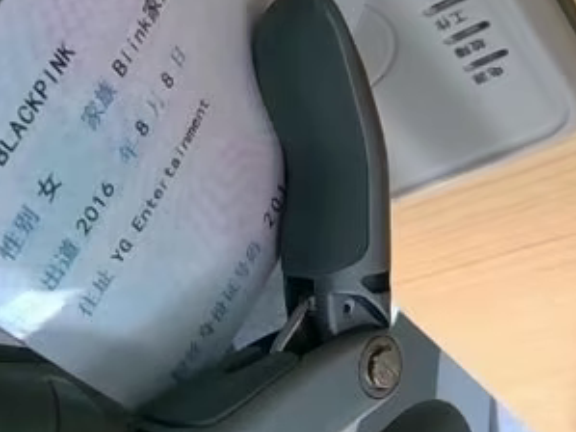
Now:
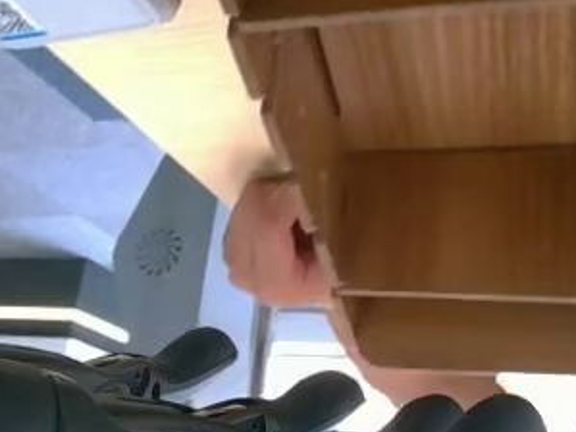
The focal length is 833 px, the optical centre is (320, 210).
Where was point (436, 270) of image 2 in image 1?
out of view
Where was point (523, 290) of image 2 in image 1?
out of view
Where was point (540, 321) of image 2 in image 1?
out of view
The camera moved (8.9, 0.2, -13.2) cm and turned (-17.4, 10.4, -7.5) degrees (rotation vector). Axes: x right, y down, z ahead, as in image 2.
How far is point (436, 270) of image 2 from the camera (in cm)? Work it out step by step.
Same point in image 1: out of view, so can't triangulate
Depth by eye ≈ 27.2 cm
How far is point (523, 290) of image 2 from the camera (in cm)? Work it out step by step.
Same point in image 1: out of view, so can't triangulate
Depth by eye ≈ 26.1 cm
